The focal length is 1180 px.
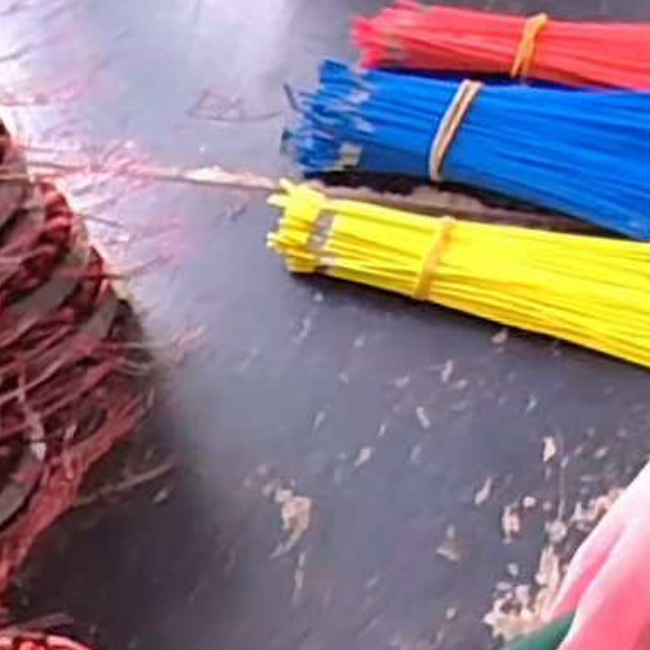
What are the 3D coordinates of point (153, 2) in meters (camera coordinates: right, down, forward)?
(-0.111, -0.211, 0.799)

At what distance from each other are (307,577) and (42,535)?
129 millimetres

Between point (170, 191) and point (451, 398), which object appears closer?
point (451, 398)

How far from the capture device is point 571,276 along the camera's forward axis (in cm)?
56.4

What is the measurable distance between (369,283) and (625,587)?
260 mm

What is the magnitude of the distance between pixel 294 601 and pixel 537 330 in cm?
17.6

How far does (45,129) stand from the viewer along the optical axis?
2.424 ft

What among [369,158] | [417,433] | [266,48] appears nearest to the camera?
[417,433]

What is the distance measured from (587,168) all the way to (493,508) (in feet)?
0.64

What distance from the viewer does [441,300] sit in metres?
0.58

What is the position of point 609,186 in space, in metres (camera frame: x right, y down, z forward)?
(0.145, -0.071, 0.596)

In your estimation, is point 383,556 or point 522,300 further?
point 522,300

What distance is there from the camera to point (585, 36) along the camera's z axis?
68.4 cm

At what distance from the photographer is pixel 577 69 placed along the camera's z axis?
669 mm

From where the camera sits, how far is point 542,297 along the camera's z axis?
564 mm

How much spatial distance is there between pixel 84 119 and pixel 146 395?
0.23 metres

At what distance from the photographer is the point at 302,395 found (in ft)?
1.90

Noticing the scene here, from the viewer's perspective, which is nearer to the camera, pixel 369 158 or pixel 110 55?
pixel 369 158

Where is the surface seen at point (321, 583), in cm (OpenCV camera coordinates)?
(-0.1, 11.2, 50.8)

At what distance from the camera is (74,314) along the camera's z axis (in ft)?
1.92

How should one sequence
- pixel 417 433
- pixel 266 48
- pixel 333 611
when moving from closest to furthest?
pixel 333 611
pixel 417 433
pixel 266 48

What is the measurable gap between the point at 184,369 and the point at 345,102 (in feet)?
0.57

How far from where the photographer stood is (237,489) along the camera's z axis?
1.805 ft
